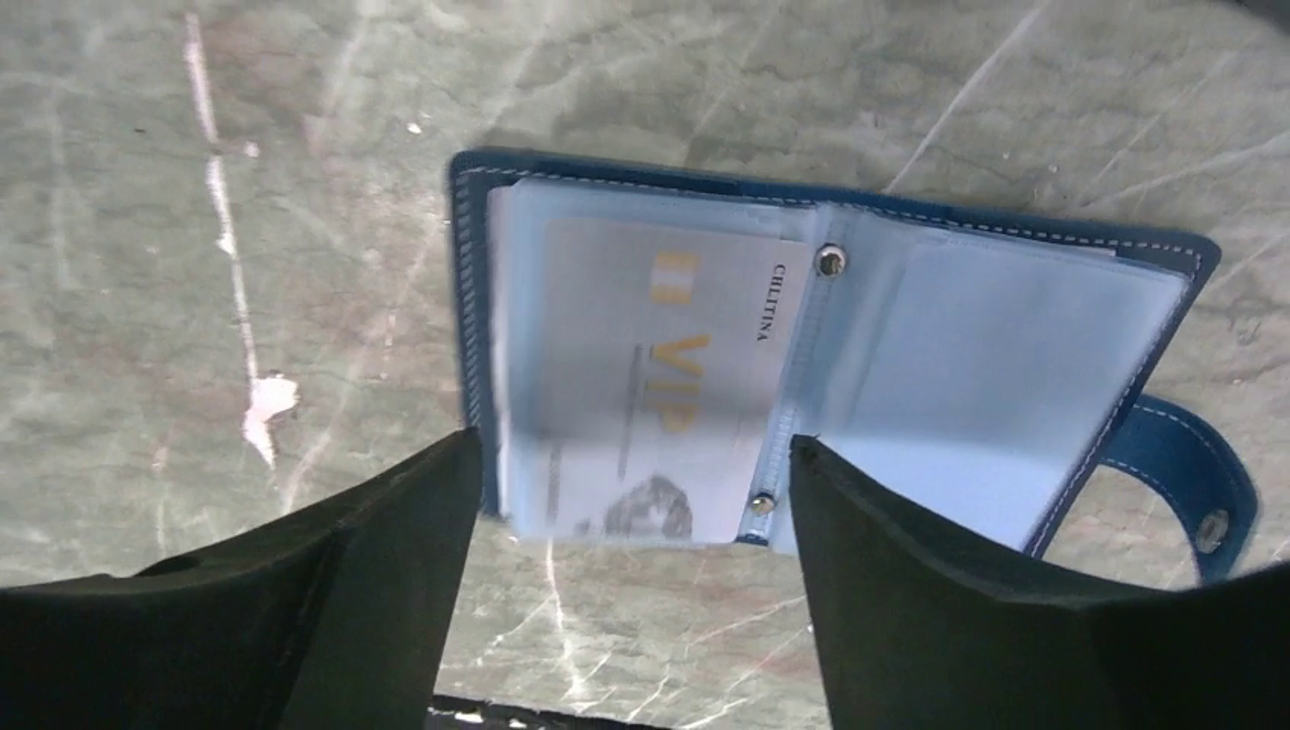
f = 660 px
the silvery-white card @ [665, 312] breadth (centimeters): 5.6
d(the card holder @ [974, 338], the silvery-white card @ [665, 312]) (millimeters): 67
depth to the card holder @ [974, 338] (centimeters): 14.2
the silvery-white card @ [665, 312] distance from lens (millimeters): 143
